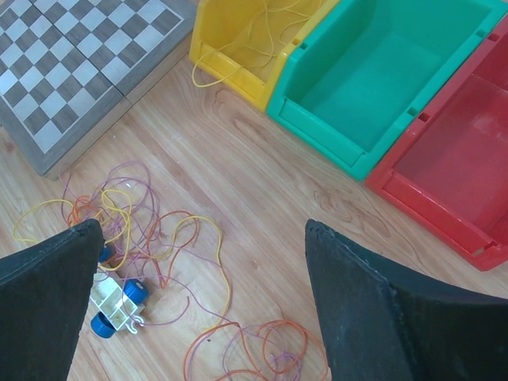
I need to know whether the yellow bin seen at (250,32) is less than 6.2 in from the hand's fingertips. No.
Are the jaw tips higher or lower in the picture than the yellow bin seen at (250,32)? Lower.
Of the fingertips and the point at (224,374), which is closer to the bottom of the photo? The point at (224,374).
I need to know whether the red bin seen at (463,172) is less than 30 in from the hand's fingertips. Yes.
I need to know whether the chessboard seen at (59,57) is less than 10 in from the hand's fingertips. No.
